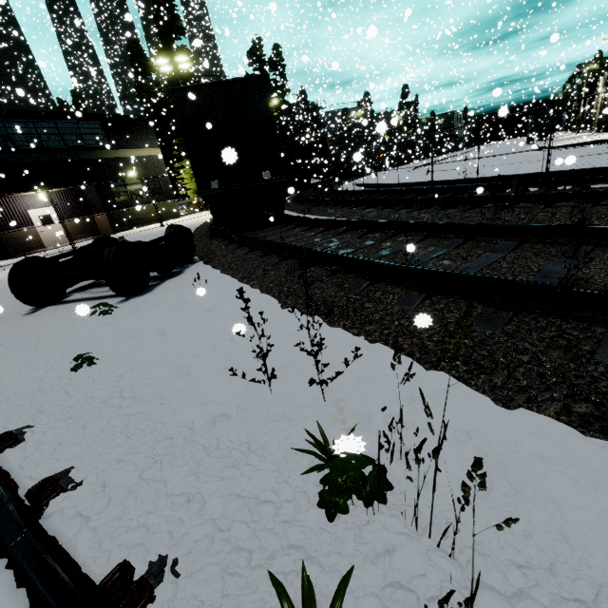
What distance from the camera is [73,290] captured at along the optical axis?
7113 millimetres

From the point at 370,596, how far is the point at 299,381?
56.8 inches

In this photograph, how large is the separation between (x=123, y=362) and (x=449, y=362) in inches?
127

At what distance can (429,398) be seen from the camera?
203 cm

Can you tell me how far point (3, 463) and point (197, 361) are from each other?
1.46 metres

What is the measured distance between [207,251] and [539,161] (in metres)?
16.9

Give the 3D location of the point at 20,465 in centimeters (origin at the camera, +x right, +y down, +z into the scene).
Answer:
(-179, 102, 192)

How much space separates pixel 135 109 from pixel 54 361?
46.6 metres

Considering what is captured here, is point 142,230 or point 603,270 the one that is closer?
point 603,270

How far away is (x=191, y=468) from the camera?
178 centimetres

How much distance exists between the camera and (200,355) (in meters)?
3.14

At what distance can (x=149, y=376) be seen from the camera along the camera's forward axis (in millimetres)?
2924

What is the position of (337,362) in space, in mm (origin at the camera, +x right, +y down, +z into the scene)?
(289, 501, 2609)

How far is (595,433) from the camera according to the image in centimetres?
160

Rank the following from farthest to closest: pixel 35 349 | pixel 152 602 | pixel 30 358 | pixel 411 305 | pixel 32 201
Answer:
1. pixel 32 201
2. pixel 35 349
3. pixel 30 358
4. pixel 411 305
5. pixel 152 602

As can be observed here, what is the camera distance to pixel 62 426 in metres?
2.30

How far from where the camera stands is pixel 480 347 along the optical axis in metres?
2.36

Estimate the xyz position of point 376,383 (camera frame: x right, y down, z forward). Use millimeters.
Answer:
(543, 593, 2271)

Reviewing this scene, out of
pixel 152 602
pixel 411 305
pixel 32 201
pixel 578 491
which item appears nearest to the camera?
pixel 152 602

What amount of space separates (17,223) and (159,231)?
33.0ft

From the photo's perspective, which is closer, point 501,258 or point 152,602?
point 152,602

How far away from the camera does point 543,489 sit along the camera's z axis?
1.40m

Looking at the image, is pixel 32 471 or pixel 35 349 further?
pixel 35 349
